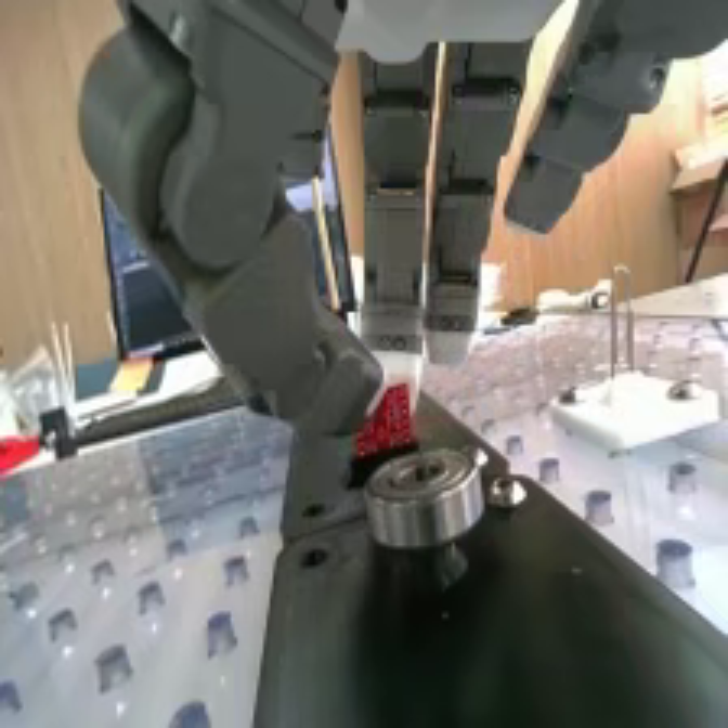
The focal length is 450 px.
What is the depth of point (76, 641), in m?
0.116
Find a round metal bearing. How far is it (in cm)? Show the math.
Location: (430, 498)
Edge pixels: (367, 509), (479, 491)
Apparent size = √((479 − 367)² + (509 − 491)²) = 113 px
True size ≈ 2.2 cm
Depth = focal length × true size ÷ apparent size = 450 × 2.2 ÷ 113 = 8.8 cm
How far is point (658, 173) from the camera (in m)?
2.689
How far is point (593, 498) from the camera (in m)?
0.117
